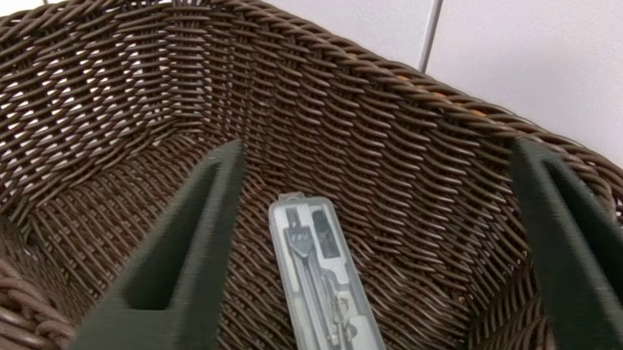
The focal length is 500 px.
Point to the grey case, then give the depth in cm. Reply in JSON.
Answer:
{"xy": [333, 317], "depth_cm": 22.4}

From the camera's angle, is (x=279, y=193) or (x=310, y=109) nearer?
(x=310, y=109)

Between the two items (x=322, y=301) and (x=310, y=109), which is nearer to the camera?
(x=322, y=301)

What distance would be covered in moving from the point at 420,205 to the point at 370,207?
0.030 metres

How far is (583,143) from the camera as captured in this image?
0.683ft

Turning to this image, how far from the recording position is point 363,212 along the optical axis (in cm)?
28.1

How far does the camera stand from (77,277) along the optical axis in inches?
9.83

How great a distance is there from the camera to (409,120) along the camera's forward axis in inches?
9.52

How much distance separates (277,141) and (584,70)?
17.2 centimetres

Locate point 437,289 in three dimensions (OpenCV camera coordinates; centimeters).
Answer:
(6.6, 6.0, 26.0)

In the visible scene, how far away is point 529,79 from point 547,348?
0.404 ft

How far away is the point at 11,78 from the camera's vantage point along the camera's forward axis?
10.22 inches

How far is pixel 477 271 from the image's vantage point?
24.8cm

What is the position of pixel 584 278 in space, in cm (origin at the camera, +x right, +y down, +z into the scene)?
(4.6, 1.8, 8.2)

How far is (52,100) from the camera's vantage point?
27.9 cm

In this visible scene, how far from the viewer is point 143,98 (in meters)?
0.320

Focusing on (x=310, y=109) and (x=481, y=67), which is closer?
(x=481, y=67)

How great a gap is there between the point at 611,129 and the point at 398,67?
9.8cm
